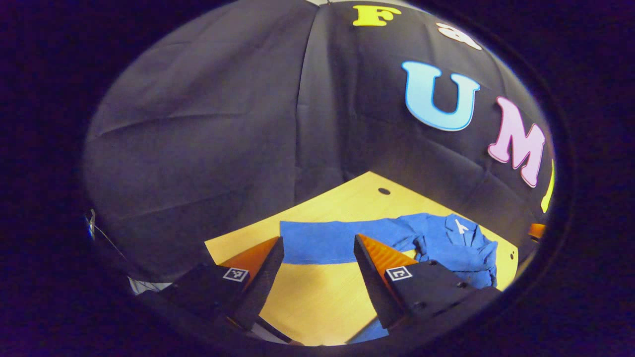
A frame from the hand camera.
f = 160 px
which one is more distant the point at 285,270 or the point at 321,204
The point at 321,204.
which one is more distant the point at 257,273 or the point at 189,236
The point at 189,236.
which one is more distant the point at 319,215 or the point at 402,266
The point at 319,215.
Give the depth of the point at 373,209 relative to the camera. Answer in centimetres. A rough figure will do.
45 centimetres.
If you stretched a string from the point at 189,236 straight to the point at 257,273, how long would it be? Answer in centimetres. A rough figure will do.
68 centimetres.
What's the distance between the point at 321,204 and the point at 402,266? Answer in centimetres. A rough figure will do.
37 centimetres.
